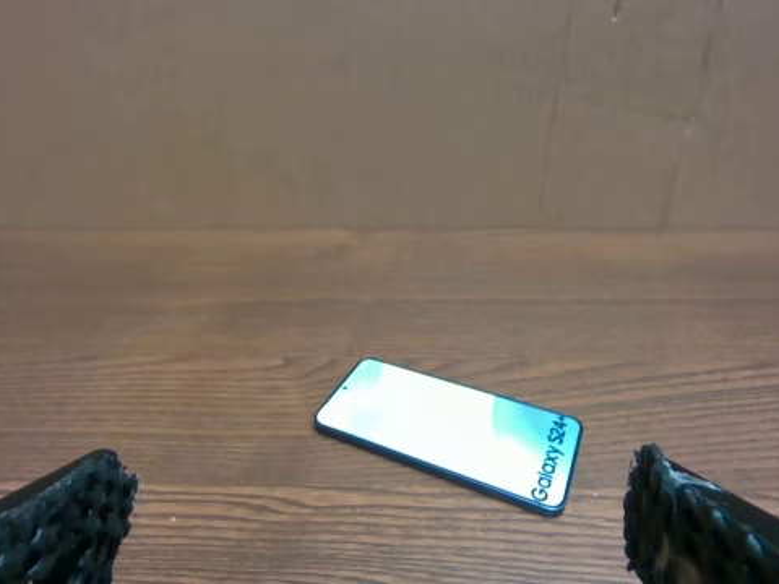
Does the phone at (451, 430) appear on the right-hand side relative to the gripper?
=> Yes.
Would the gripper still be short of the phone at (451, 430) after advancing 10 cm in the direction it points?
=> Yes.
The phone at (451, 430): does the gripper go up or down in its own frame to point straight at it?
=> Down.
